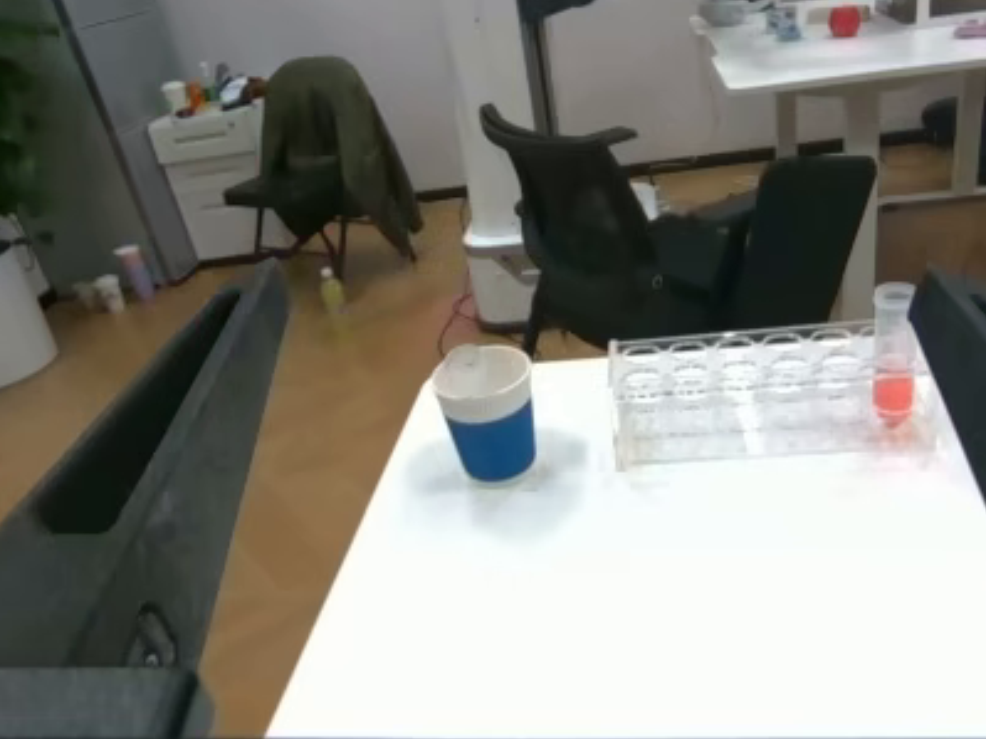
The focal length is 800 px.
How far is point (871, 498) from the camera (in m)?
0.55
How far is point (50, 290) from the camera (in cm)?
323.9
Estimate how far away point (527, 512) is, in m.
0.59
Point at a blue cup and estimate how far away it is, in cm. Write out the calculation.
Position in the image: (483, 374)
Edge pixels: (480, 348), (488, 484)
Size in pixels = sqrt((488 - 480)^2 + (484 - 348)^2) = 136 px
True size: about 10.6 cm
Depth = focal length * true size / size in pixels = 800 * 10.6 / 136 = 62.4 cm
